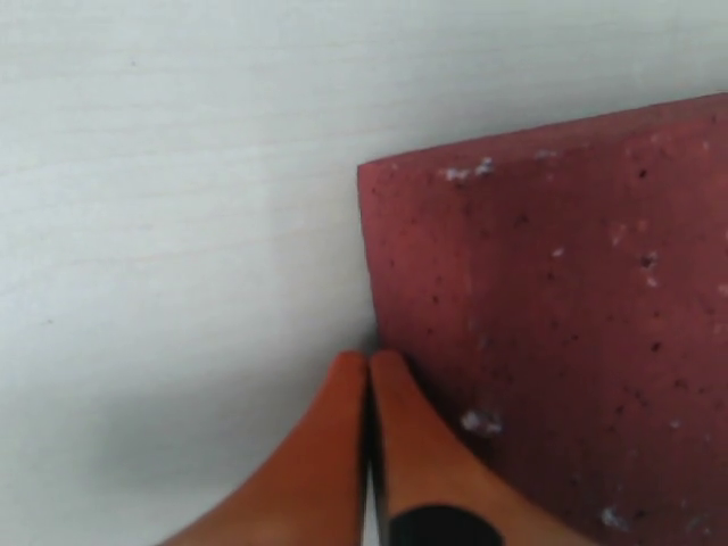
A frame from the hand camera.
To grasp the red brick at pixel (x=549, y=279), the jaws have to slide right.
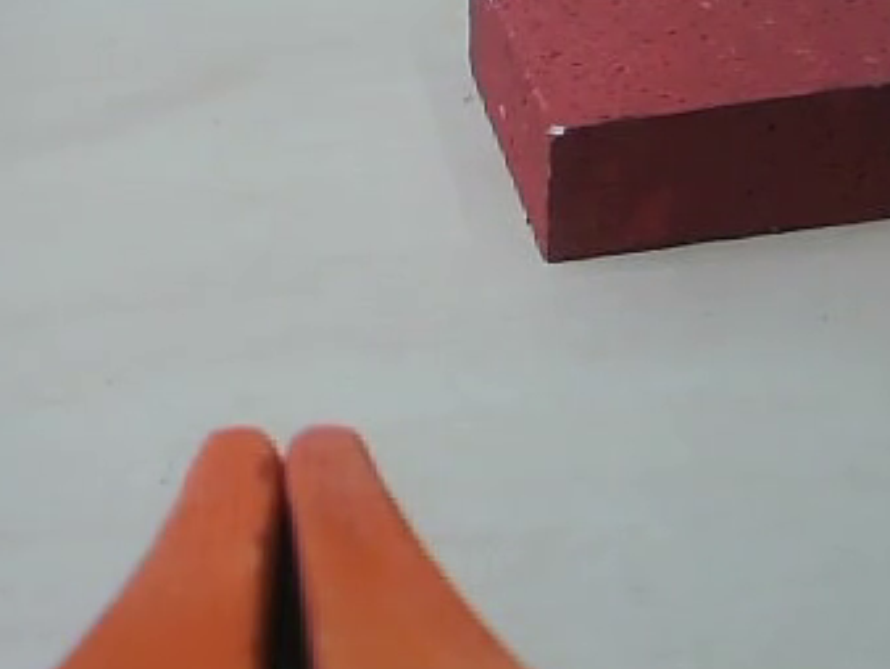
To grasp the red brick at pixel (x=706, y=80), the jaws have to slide right.
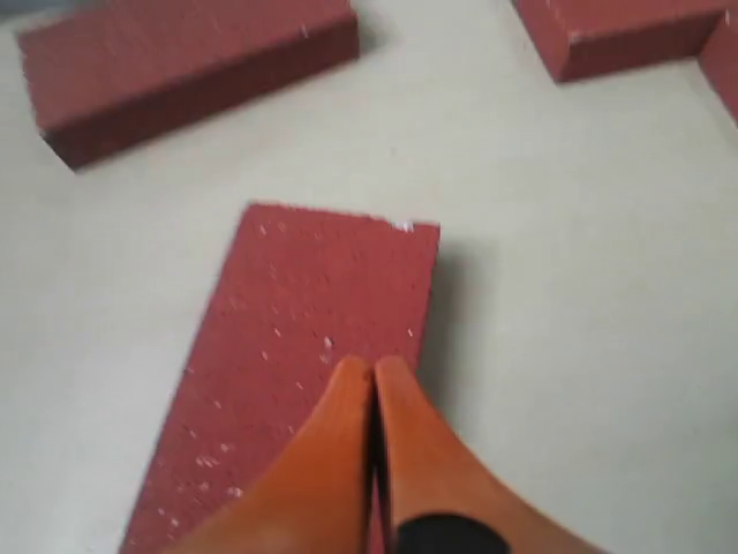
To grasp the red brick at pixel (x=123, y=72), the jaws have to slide left.
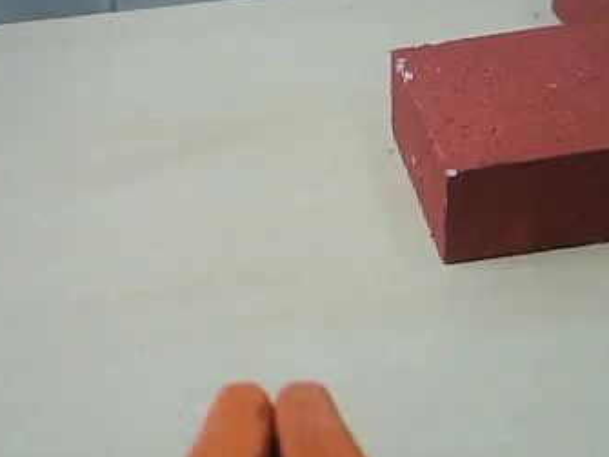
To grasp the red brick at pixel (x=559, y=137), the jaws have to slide right.
